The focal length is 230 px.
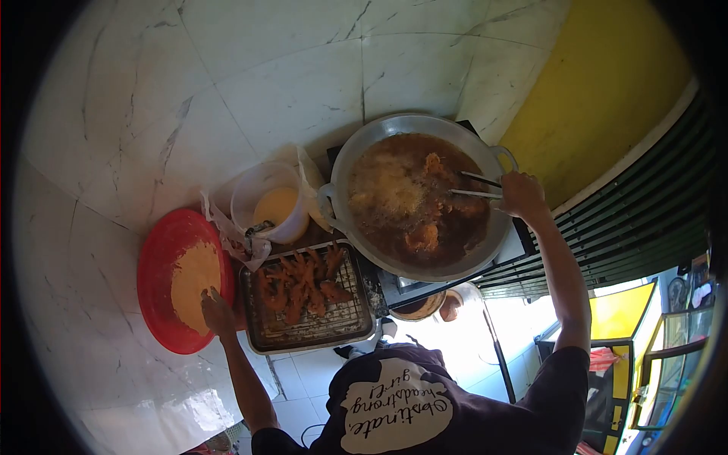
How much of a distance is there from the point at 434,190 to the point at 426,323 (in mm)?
971

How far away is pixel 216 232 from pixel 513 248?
0.798m

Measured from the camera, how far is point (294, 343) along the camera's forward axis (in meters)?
0.595

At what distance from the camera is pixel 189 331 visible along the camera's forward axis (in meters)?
0.534

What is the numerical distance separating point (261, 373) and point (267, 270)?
0.828 m

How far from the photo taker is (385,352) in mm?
491

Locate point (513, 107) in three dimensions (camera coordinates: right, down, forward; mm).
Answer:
(552, -447, 680)

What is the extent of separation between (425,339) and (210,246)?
3.947 feet

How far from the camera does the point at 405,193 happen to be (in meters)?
0.527

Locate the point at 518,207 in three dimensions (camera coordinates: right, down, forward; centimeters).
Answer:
(27.4, -3.0, 36.2)

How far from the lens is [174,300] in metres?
0.583

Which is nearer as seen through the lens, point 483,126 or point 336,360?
point 483,126

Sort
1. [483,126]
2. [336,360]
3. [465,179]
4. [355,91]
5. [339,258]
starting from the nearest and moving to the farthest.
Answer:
[355,91] < [465,179] < [339,258] < [483,126] < [336,360]

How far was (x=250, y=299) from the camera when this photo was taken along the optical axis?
0.619m

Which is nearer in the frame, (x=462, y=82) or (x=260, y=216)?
(x=462, y=82)

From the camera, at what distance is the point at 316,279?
615mm

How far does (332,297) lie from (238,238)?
30.8 cm

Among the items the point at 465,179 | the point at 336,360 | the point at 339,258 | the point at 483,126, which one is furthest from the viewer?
the point at 336,360

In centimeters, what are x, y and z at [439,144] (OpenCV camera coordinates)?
(19.2, -21.6, 58.8)

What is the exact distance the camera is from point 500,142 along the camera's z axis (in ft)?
2.780

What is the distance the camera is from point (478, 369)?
43.50 inches

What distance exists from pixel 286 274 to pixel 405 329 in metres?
0.882

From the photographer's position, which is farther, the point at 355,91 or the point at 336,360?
the point at 336,360
